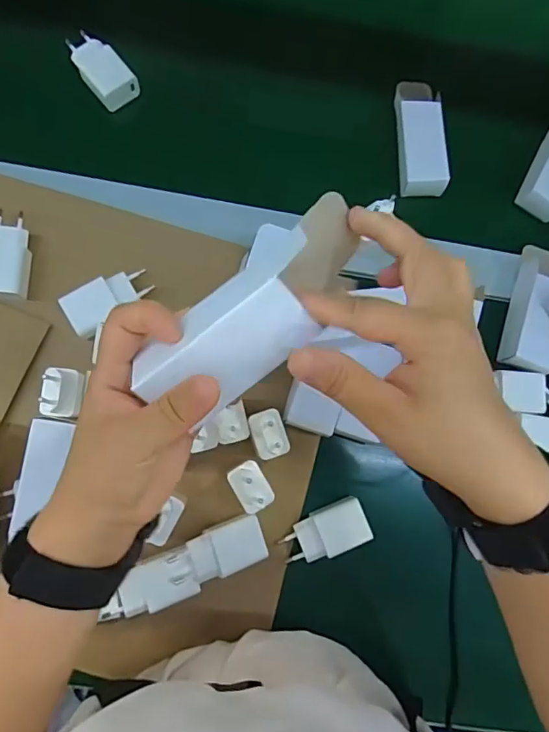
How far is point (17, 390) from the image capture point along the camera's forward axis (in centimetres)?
44.8

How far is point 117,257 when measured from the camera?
52.2 centimetres

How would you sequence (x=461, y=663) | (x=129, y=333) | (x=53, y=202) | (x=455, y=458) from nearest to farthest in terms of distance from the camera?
(x=455, y=458) < (x=129, y=333) < (x=461, y=663) < (x=53, y=202)

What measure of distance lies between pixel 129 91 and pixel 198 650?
1.691 ft

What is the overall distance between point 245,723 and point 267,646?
137 mm

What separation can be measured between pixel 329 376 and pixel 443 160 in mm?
381

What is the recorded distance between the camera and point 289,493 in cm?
46.7

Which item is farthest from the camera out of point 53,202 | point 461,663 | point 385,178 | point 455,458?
point 385,178

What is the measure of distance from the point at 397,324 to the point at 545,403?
334 mm

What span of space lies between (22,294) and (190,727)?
0.375 meters

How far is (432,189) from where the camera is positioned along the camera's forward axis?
51.5cm

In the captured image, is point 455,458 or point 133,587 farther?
point 133,587

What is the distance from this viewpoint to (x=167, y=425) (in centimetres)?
23.4

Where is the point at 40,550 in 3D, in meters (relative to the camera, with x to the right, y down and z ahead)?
(-0.114, 0.090, 0.246)

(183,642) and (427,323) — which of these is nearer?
(427,323)

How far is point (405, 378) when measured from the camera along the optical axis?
220 millimetres

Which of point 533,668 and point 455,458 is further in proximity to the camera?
point 533,668

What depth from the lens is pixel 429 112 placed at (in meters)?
0.519

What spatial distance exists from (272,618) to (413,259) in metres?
0.354

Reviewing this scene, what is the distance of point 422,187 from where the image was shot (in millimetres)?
513

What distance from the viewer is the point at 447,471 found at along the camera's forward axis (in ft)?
0.704

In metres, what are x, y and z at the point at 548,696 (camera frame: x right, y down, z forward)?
(0.144, 0.174, 0.266)

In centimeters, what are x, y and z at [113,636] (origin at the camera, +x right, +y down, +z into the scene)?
(-13.2, 22.1, 41.3)
